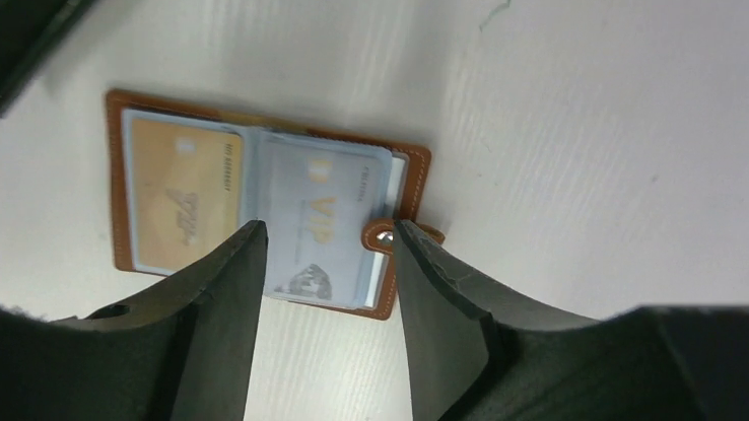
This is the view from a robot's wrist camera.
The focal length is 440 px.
- Splitting the image down the middle, would the right piece hold more or less of the orange-tan card at pixel (180, 193) than the left piece?
- Less.
- If I crop a thin strip at a time from the left side, which of the grey-blue card at pixel (322, 212) or the orange-tan card at pixel (180, 193) stays in the picture longer?
- The grey-blue card.
